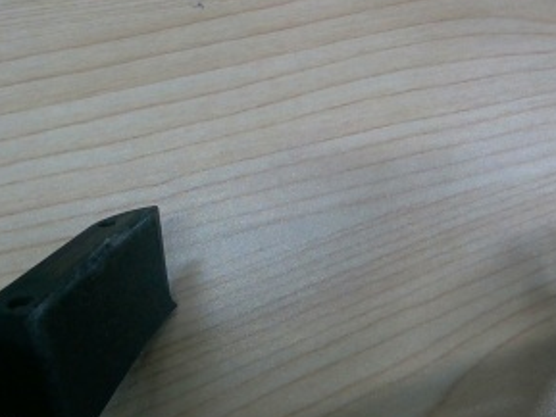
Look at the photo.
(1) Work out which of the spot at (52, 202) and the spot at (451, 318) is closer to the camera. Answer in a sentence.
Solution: Between the spot at (52, 202) and the spot at (451, 318), the one more in the foreground is the spot at (451, 318).
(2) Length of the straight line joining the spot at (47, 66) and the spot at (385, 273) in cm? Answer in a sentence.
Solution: The segment joining the spot at (47, 66) and the spot at (385, 273) has a length of 12.1 cm.
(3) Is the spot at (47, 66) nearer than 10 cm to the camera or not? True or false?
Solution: false
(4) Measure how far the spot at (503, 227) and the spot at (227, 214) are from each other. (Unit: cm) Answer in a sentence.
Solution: Measured in 3D, the distance from the spot at (503, 227) to the spot at (227, 214) is 7.1 cm.
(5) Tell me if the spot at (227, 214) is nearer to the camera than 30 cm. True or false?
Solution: true
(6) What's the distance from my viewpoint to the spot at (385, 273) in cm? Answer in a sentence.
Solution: Along the camera's viewing axis, the spot at (385, 273) is 9.9 cm out.
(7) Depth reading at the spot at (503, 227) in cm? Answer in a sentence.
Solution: Seen from the camera, the spot at (503, 227) lies at a depth of 10.1 cm.
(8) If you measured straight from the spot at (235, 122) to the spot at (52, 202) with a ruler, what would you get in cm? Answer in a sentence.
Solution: The real-world distance between the spot at (235, 122) and the spot at (52, 202) is approximately 5.3 cm.
